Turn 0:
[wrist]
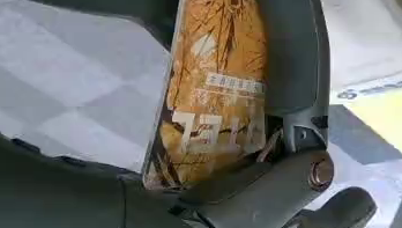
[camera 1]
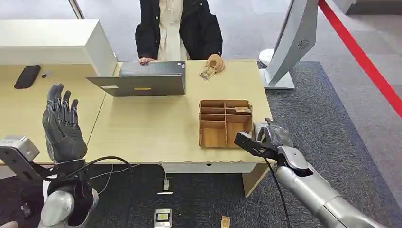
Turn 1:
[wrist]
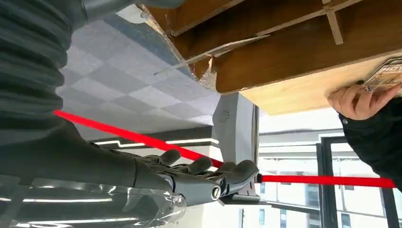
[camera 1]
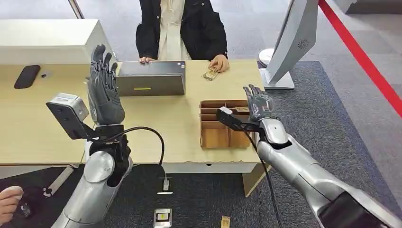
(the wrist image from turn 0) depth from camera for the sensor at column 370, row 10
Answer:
roughly 176 millimeters
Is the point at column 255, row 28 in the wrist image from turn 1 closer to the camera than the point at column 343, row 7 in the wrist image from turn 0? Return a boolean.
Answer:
true
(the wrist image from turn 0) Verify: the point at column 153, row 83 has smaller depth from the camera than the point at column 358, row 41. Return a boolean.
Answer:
false
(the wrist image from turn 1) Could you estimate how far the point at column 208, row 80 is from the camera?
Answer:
roughly 187 millimeters
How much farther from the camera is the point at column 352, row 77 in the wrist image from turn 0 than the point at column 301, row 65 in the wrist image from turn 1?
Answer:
74 millimeters
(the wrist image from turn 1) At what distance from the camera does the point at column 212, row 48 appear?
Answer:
roughly 162 millimeters
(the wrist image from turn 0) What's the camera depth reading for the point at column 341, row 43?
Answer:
roughly 199 millimeters
